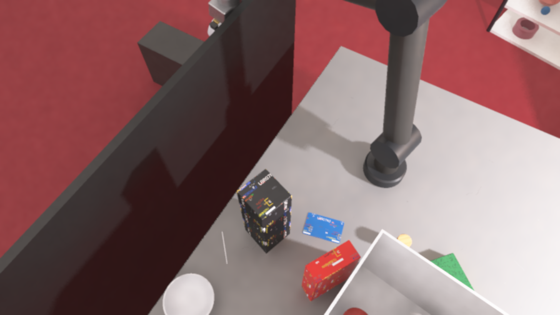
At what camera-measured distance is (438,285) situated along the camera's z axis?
2.342ft

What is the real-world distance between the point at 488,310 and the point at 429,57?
169.4 cm

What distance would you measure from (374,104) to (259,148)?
0.54m

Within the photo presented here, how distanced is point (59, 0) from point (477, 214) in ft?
7.98

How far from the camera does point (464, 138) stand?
1051 millimetres

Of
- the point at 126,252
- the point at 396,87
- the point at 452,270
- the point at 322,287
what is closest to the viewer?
the point at 396,87

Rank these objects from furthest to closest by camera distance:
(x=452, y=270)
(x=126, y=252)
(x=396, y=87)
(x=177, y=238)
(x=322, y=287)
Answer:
(x=177, y=238)
(x=126, y=252)
(x=452, y=270)
(x=322, y=287)
(x=396, y=87)

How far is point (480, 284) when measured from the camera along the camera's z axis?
871mm

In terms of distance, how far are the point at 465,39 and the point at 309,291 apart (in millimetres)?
1869

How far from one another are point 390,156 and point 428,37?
1562mm

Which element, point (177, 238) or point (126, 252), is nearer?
point (126, 252)

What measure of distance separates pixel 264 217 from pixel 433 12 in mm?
428

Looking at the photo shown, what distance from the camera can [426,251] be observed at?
907mm

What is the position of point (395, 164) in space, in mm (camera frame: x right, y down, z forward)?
(247, 14, 872)

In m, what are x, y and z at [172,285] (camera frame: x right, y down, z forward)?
(-0.225, 0.268, 0.849)

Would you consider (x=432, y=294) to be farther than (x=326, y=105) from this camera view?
No

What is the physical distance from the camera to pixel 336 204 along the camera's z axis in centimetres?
96.3

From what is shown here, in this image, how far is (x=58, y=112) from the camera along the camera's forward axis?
1.95m

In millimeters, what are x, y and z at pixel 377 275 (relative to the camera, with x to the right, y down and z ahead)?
(209, 254, 876)

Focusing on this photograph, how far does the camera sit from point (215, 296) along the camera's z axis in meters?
0.86

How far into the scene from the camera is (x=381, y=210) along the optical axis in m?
0.95

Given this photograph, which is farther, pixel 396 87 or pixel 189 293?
pixel 189 293

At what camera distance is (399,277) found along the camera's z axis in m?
0.80
